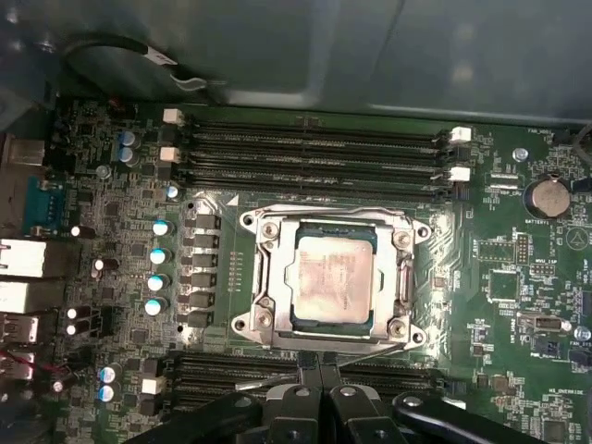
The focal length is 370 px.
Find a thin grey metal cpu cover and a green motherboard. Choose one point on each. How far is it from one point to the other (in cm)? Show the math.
Thin grey metal cpu cover: at (400, 274), depth ~ 19.0 cm
Green motherboard: at (499, 278), depth ~ 19.6 cm
Gap across the image ~ 5.6 cm
Depth gap = 19.6 - 19.0 = 0.6 cm
Total distance = sqrt(gap across the image**2 + depth gap**2) = sqrt(5.6**2 + 0.6**2) = 5.6 cm
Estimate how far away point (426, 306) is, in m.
0.195
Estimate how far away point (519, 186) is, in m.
0.199
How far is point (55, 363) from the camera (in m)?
0.191
